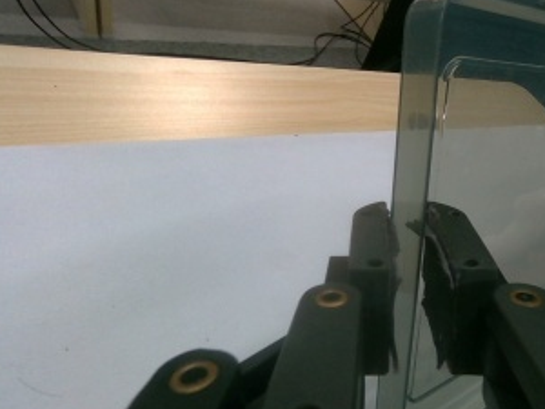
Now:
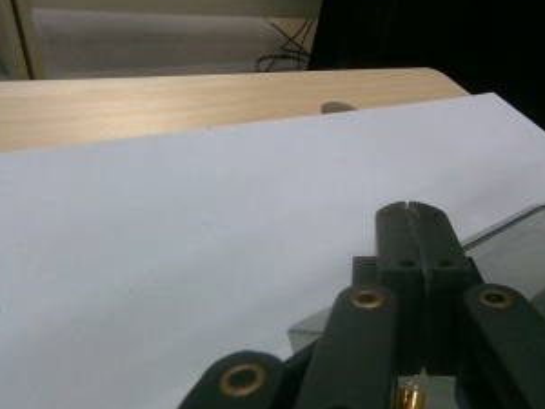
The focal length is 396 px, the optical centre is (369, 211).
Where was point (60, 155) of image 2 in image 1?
[144, 152]
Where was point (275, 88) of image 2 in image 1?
[359, 89]
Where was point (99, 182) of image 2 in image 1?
[181, 191]
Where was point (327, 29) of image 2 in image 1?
[396, 18]
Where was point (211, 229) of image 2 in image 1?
[295, 263]
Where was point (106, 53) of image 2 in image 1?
[171, 9]
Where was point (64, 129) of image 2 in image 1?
[145, 115]
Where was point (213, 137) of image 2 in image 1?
[300, 146]
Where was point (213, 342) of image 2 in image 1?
out of view
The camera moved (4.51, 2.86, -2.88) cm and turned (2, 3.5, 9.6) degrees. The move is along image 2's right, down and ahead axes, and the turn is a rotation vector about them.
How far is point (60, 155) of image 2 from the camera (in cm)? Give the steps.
In image 1: (144, 152)
Lens distortion: small
With the camera's turn undone = (144, 152) rotated by (-2, -3.5, -9.6) degrees = (106, 206)
Parallax in y = 206 − 155 = 51 px
Pixels from centre = 206 − 211 = -5 px
Depth = (focal length × move down − pixels from centre × move ahead) / parallax = (396 × 2.86 − (-5) × (-2.88)) / 51 = (1132.56 − 14.4) / 51 = 1118.16 / 51 = 21.9 cm
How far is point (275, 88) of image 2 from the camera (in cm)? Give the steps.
In image 1: (359, 89)
Lens distortion: small
With the camera's turn undone = (359, 89) rotated by (-2, -3.5, -9.6) degrees = (316, 109)
Parallax in x = 316 − 275 = 41 px
Pixels from centre = 316 − 369 = -53 px
Depth = (focal length × move right − pixels from centre × move ahead) / parallax = (396 × 4.51 − (-53) × (-2.88)) / 41 = (1785.96 − 152.64) / 41 = 1633.32 / 41 = 39.8 cm
